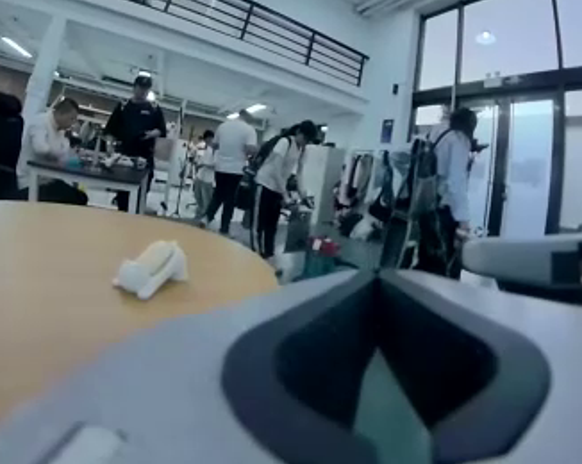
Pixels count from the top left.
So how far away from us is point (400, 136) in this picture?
I'd estimate 154.1 in.
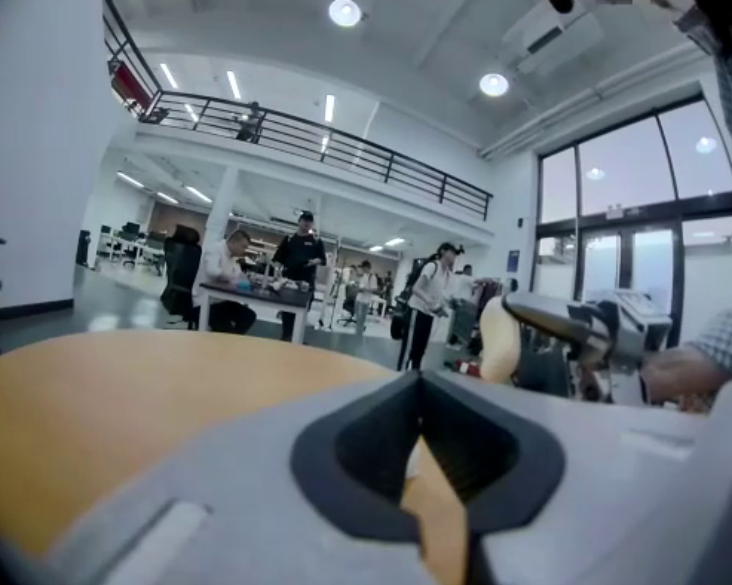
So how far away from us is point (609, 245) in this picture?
I'd estimate 78.1 in.
